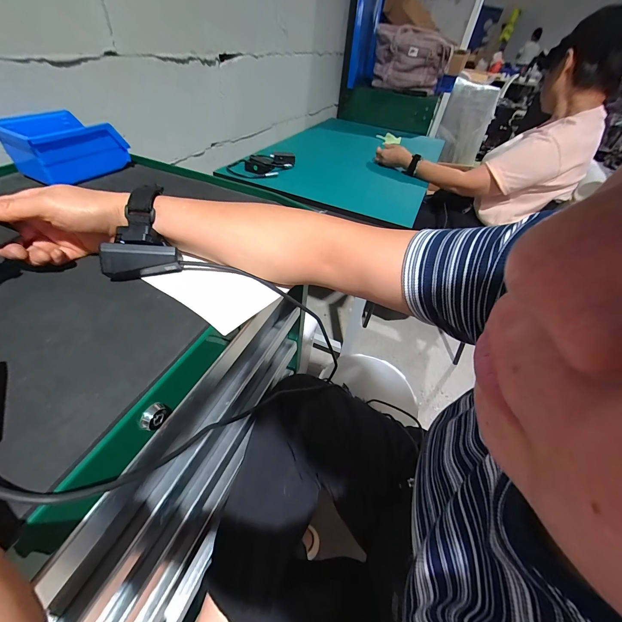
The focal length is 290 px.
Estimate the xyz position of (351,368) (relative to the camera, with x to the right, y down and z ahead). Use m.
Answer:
(0.138, 0.198, 0.984)

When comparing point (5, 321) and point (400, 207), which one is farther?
point (400, 207)

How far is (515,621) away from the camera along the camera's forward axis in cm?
15.5

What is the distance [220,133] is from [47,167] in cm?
59.1

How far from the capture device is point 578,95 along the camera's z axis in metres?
0.776

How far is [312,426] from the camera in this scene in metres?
0.468

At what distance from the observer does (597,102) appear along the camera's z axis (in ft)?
2.565

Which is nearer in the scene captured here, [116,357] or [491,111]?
[116,357]

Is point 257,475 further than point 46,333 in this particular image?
Yes

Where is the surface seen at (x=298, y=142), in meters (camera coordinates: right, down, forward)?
(-0.050, -0.668, 1.135)

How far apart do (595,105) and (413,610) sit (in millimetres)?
1207

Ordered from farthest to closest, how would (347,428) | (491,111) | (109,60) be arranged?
(491,111), (109,60), (347,428)

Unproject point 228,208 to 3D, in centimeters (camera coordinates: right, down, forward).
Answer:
(-8.6, -10.7, 29.8)

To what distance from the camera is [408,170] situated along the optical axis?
938mm

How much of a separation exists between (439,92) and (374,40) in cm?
45.4

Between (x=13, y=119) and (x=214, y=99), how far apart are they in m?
0.537

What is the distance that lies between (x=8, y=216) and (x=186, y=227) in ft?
0.493

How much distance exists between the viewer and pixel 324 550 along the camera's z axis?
2.735 feet

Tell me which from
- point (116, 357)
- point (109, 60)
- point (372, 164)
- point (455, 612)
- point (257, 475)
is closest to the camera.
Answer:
point (455, 612)

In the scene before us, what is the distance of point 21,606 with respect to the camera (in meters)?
0.123

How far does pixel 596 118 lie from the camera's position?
74.5cm

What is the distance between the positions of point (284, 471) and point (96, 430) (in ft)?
1.005

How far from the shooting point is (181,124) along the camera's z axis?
2.515 feet
